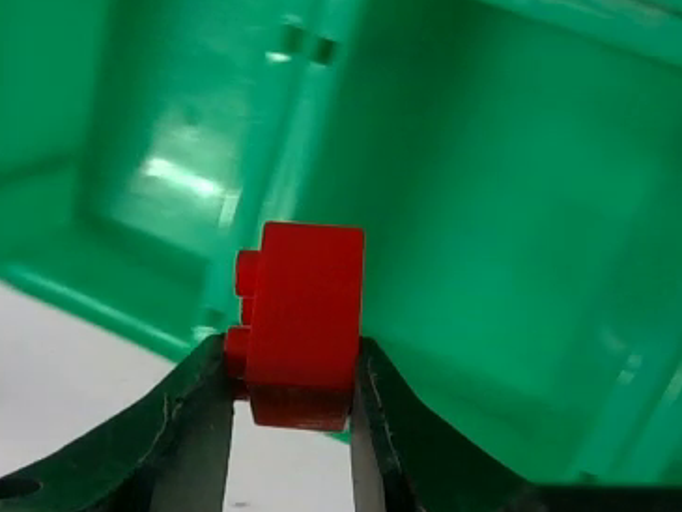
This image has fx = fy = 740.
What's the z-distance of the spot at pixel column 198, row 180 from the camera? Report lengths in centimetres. Around 30.3 centimetres
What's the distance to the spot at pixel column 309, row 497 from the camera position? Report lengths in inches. Around 13.4 inches
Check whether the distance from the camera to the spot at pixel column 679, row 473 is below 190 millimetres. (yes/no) No
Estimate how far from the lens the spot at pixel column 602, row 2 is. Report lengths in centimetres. Around 17.3 centimetres
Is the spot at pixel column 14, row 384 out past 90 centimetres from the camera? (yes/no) No
